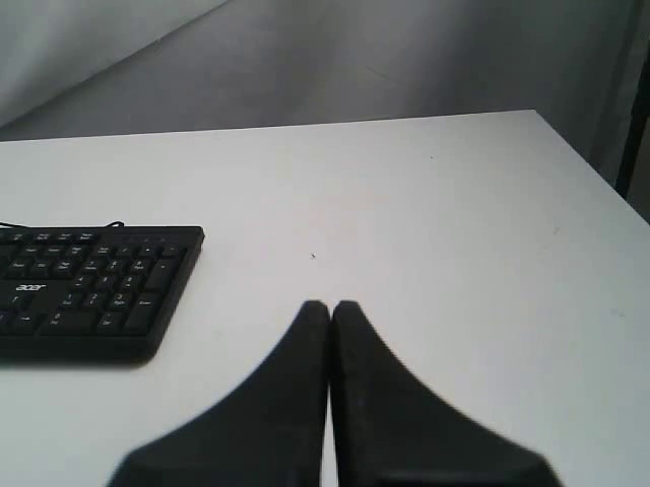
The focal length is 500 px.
What is the depth value of point (178, 151)?
56.4 cm.

Estimate depth: point (483, 27).
71.2 cm.

the depth at point (159, 319)?
32.8 cm.

Based on this photo, what's the distance between point (88, 77) and point (58, 299)?
52.0 cm.

